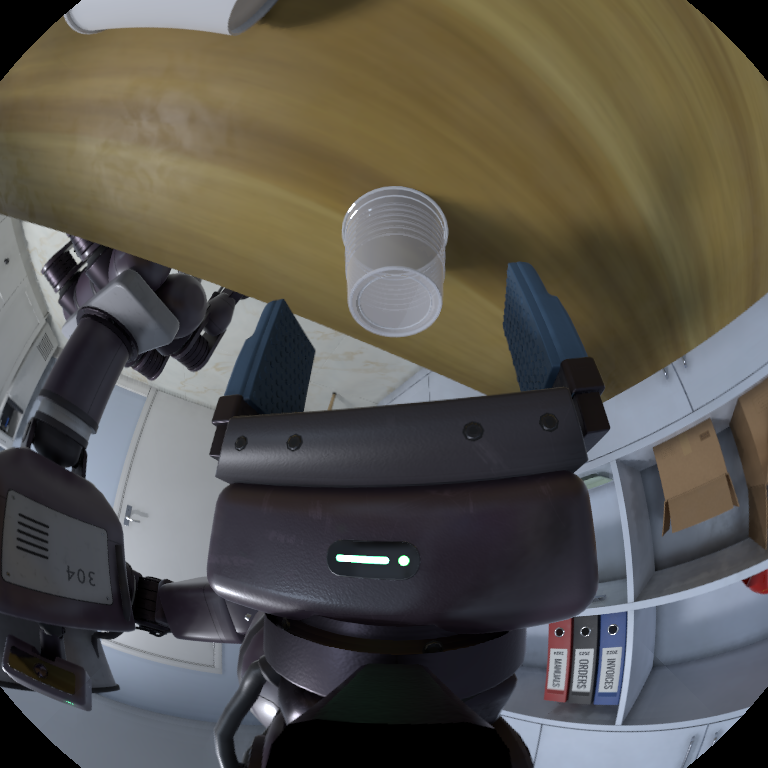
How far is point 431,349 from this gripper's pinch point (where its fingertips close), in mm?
158

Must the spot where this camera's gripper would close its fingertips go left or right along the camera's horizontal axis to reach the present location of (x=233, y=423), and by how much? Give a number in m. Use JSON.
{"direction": "left", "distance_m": 0.051}

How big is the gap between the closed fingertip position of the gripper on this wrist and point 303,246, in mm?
108

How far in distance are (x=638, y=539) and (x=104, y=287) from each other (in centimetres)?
142.9

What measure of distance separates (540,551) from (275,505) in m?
0.06

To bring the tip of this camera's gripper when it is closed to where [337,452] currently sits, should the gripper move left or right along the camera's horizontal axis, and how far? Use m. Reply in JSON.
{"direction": "left", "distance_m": 0.017}

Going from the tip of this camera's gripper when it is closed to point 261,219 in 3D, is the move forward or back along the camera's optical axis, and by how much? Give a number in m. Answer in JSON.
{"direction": "forward", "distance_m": 0.039}

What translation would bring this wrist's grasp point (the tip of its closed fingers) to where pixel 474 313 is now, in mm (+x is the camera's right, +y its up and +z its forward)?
(70, 27, 111)

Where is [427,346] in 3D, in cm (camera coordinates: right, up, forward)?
(4.1, 3.6, 27.6)

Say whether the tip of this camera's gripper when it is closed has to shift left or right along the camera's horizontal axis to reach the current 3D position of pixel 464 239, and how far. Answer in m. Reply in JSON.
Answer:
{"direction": "right", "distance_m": 0.048}

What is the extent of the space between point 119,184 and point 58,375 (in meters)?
0.49

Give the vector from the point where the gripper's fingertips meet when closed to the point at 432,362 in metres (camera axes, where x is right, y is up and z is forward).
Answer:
(0.043, -0.011, 0.170)

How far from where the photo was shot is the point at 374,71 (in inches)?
3.51

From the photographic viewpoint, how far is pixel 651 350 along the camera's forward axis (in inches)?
10.02

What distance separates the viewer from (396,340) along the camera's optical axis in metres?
0.27

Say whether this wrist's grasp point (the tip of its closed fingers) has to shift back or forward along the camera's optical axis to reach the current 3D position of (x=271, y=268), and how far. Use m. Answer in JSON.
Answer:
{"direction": "forward", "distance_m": 0.075}

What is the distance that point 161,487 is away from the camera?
1579 mm

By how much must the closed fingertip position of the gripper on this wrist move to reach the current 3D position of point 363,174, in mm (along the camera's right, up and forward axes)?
(-19, 91, 17)

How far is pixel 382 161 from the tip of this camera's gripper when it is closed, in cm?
9.6

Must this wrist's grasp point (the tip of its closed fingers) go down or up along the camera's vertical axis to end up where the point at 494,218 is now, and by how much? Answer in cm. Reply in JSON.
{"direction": "up", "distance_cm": 7.6}
